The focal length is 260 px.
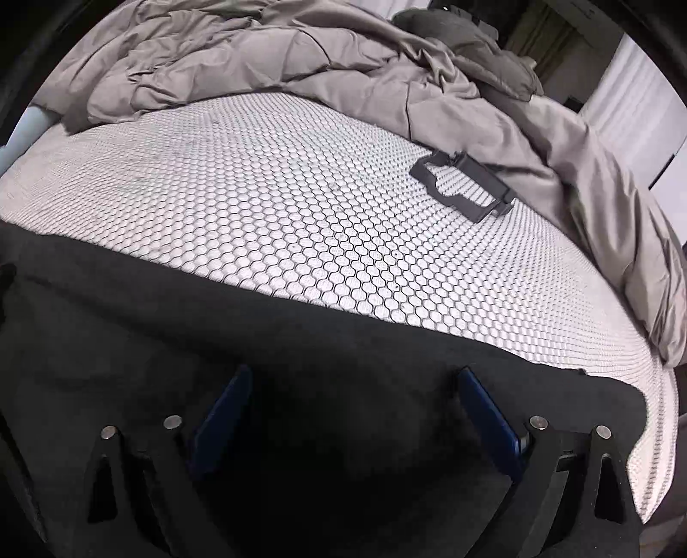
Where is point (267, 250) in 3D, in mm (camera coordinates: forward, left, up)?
(169, 58, 30)

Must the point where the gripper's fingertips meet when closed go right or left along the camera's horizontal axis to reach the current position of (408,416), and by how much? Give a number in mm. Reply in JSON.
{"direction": "right", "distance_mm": 23}

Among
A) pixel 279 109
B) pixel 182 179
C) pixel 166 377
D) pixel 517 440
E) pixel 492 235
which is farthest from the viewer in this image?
pixel 279 109

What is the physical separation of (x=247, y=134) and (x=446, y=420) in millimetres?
340

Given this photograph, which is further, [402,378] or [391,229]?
[391,229]

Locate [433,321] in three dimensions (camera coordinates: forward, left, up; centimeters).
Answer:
(17.3, -5.4, -1.8)

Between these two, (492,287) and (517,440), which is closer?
(517,440)

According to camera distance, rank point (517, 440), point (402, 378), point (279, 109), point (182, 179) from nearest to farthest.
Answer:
point (517, 440) < point (402, 378) < point (182, 179) < point (279, 109)

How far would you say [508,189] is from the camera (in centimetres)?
32.6

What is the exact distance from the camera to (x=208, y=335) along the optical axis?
0.104 m

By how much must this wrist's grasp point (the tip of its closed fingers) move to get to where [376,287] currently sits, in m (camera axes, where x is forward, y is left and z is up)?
(0.047, -0.014, 0.041)

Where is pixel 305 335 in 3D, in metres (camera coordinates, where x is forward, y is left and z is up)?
(0.120, 0.022, -0.019)

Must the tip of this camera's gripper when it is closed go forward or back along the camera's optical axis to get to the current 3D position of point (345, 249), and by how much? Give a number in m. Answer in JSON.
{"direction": "forward", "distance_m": 0.059}

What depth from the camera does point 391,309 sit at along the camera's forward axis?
6.65 inches

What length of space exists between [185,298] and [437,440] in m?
0.137

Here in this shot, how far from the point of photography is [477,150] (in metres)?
0.339

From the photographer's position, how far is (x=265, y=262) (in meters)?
0.163

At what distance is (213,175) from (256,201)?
0.059 meters

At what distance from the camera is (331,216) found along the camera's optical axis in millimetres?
206

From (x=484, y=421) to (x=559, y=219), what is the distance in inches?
17.75

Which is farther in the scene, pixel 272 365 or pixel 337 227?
pixel 337 227

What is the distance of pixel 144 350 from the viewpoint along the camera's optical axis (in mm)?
91

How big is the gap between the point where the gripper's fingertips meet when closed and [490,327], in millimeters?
119

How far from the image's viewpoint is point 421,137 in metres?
0.345

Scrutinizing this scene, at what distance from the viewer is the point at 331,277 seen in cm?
17.0

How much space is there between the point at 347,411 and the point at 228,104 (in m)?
0.464

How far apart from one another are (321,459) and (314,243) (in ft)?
0.457
